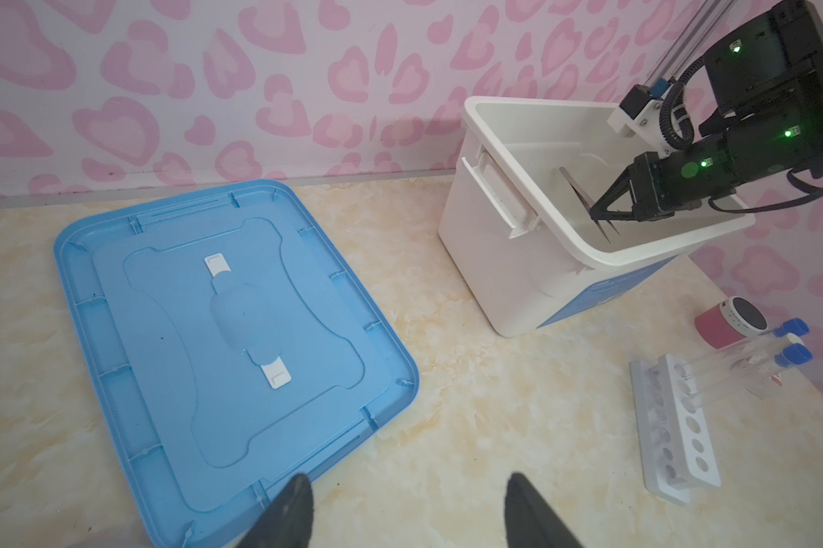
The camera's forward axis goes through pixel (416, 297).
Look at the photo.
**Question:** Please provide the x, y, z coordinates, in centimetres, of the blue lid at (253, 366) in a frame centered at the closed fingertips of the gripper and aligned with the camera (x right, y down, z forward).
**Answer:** (-14.5, 0.9, 22.8)

